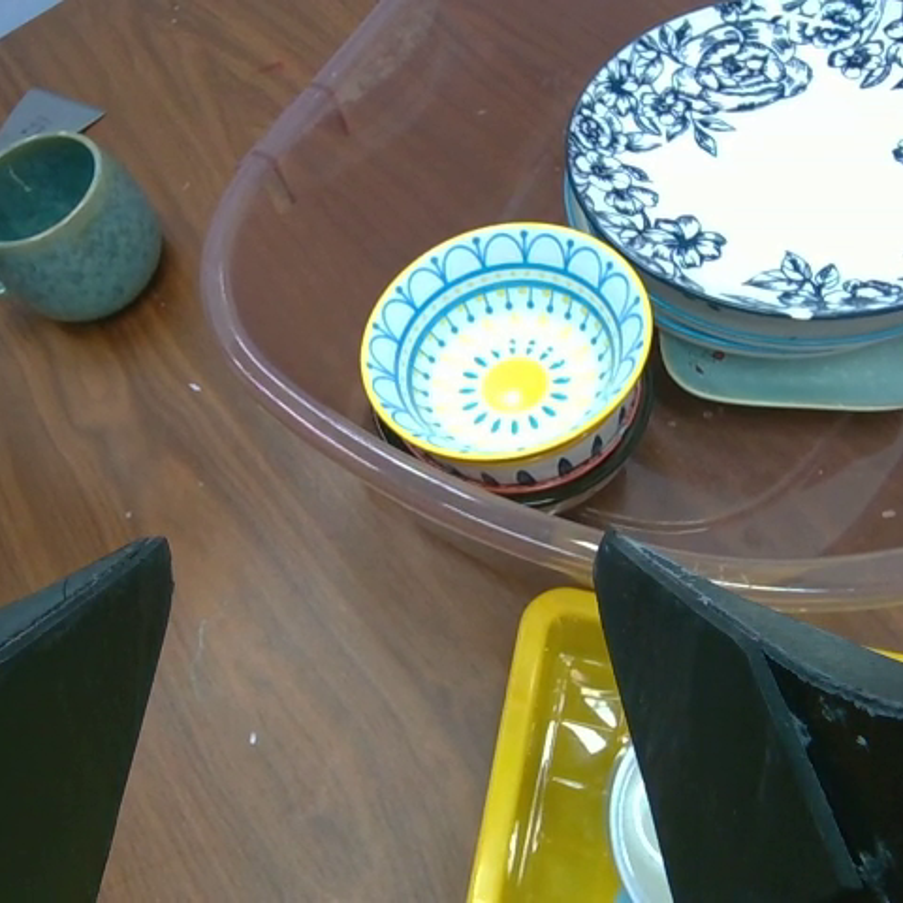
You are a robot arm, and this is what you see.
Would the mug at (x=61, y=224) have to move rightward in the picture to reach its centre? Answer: Yes
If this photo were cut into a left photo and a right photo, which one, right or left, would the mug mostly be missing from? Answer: Right
